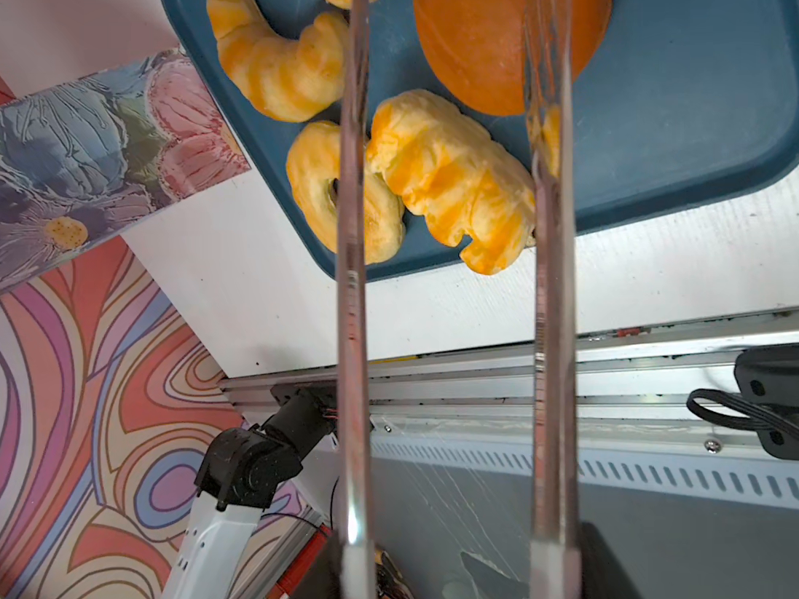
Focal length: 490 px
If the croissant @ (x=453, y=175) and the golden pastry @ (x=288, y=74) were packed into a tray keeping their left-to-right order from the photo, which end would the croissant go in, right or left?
Right.

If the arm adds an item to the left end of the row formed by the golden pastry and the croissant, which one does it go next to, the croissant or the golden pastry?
The golden pastry.

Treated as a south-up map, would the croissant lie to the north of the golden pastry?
Yes.

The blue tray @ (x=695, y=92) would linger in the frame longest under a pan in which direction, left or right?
Right.

